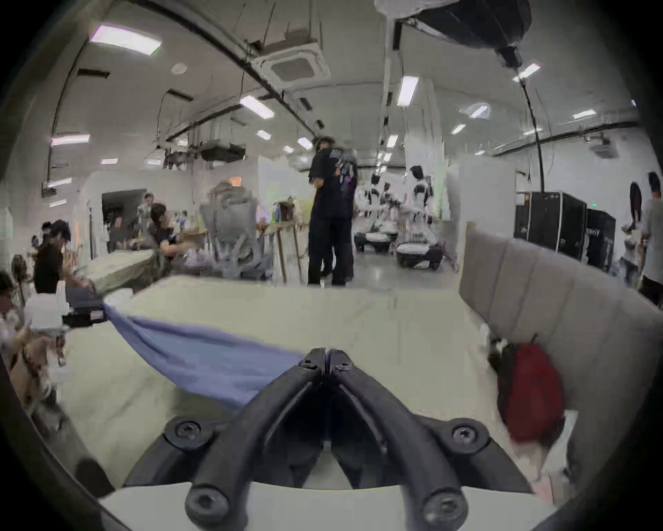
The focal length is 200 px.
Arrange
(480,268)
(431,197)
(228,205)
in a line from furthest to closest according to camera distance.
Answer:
(431,197) > (228,205) > (480,268)

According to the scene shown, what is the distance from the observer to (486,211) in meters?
2.284

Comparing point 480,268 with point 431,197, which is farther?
point 431,197

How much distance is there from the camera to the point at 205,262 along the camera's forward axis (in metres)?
1.369

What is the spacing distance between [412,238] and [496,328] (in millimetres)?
2546

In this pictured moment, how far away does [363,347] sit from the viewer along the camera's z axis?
0.549m

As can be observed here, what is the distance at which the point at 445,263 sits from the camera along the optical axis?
2766 mm

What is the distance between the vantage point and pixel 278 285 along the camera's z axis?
3.298ft

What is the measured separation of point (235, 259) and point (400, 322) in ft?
4.185

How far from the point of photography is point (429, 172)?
2.979 meters

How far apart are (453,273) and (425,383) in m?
2.516

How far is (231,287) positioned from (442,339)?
1.013m

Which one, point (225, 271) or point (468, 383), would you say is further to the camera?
point (225, 271)

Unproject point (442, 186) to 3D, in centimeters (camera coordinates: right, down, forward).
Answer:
(167.8, -118.9, 250.9)

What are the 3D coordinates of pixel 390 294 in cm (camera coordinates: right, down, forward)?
(27.5, 13.2, 88.6)

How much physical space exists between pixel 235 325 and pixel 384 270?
2248mm

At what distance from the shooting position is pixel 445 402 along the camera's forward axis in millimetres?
329

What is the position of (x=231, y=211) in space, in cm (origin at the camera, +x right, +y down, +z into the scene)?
(-75.3, -40.7, 131.7)

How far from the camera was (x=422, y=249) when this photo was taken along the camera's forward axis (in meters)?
2.637

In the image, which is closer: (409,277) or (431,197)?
(409,277)

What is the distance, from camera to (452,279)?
223.0 cm

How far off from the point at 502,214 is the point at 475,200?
533mm

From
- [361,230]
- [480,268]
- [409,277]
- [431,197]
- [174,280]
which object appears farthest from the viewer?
[361,230]
